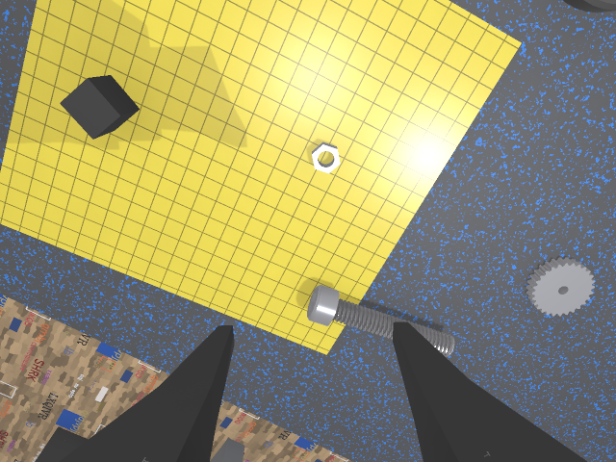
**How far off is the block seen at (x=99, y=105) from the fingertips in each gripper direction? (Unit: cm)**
Left by 13.7 centimeters / up by 7.8 centimeters / forward by 14.1 centimeters

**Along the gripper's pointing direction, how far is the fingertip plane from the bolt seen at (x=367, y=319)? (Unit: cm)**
15.7 centimeters

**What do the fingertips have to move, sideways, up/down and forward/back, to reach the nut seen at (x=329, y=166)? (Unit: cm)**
Right by 1.4 centimeters / up by 3.2 centimeters / forward by 16.7 centimeters

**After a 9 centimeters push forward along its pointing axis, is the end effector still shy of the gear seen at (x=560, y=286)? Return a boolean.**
True

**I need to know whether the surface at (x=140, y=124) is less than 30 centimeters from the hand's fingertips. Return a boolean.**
True

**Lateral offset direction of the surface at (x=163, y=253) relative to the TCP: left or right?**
Left

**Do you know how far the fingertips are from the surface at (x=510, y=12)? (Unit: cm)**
25.9 centimeters

